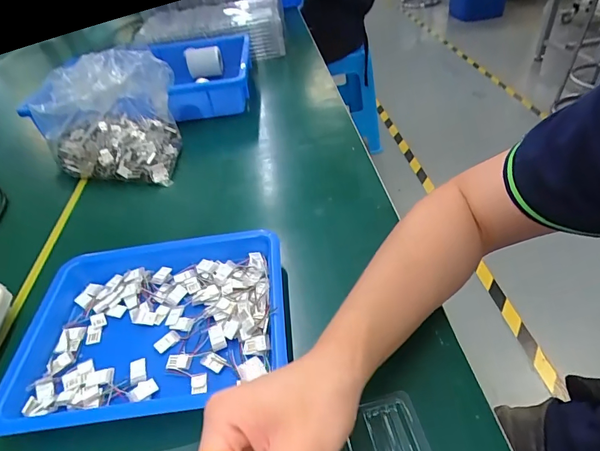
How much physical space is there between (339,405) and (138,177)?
434 mm

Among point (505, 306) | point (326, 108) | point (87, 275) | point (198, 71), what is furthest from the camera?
point (505, 306)

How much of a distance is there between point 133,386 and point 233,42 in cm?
65.2

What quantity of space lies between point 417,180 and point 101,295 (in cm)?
157.5

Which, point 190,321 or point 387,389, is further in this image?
point 190,321

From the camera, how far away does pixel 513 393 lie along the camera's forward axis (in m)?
1.062

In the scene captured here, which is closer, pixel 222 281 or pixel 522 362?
pixel 222 281

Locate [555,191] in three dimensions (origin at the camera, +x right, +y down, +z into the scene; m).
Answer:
(0.170, -0.022, 0.266)

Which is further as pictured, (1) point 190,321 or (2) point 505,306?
(2) point 505,306

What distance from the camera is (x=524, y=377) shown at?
106.7cm

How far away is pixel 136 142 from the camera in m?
0.561

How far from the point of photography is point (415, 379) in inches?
11.46

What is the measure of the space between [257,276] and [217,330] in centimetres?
6.2

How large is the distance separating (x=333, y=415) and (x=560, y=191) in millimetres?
205

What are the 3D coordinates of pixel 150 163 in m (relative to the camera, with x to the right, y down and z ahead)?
(-0.201, -0.083, 0.537)

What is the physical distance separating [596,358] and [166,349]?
100.8 cm

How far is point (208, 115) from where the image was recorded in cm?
66.9

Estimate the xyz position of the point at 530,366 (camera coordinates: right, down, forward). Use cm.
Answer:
(61.8, 37.8, 106.8)

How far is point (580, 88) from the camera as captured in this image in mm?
2013

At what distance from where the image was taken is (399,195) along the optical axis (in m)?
1.722

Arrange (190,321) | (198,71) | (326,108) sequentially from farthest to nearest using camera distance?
(198,71) > (326,108) > (190,321)

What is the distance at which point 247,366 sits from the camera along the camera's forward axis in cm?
30.7

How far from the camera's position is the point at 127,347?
33.3 centimetres
